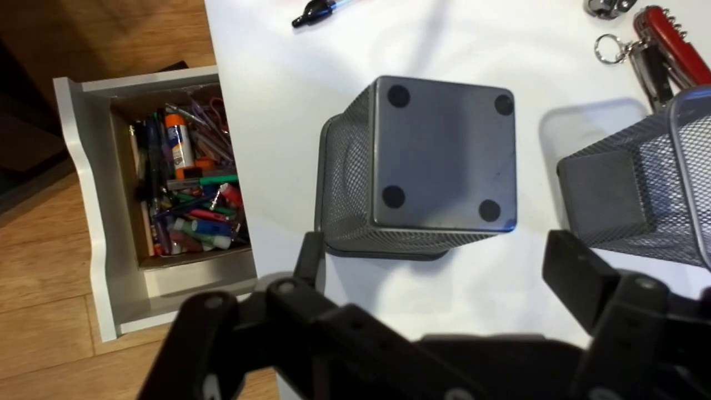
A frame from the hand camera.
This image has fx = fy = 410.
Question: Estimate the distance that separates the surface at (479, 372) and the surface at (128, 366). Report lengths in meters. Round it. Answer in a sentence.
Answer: The direct distance between the surface at (479, 372) and the surface at (128, 366) works out to 1.09 metres.

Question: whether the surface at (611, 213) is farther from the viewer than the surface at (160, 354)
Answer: yes

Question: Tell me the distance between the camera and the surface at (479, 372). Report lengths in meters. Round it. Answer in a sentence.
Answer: The surface at (479, 372) sits 0.08 metres from the camera.

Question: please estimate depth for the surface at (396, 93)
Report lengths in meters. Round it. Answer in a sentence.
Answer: The surface at (396, 93) has a depth from the camera of 0.18 metres.

